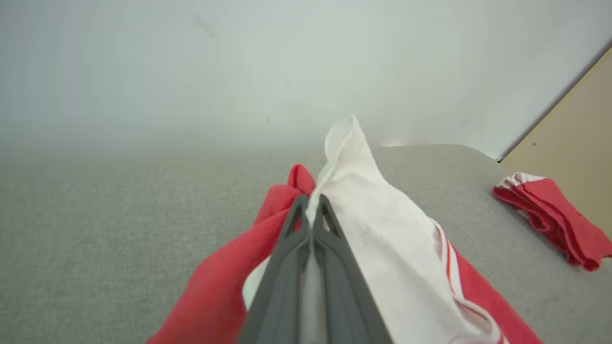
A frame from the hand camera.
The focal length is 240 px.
Prompt: What is the distance between the camera and the spot at <174, 228>, in inches? Digits only.
Response: 8.2

Prompt: What is the distance between the camera and the spot at <517, 43>, in inches? Digits only.
Response: 25.1

Prompt: What is the distance between the camera and the spot at <272, 137>, in inches? Digits only.
Response: 22.4

Prompt: What is the distance between the camera and the spot at <280, 89>, in inches? Digits only.
Response: 19.3

Prompt: What is the distance between the camera and the spot at <468, 41>, in inches? Digits only.
Response: 22.5

Prompt: What is the distance between the camera and the spot at <44, 279>, in inches? Digits only.
Response: 6.0

